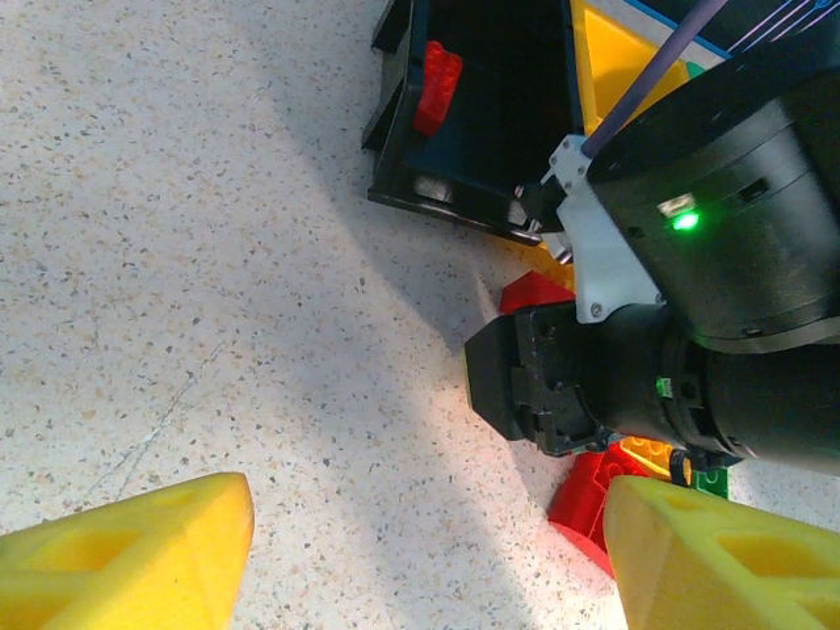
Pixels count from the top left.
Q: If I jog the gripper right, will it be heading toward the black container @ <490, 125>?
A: yes
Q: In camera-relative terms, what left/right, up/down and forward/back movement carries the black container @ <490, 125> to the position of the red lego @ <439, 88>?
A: left: 0.041 m; up: 0.009 m; back: 0.044 m
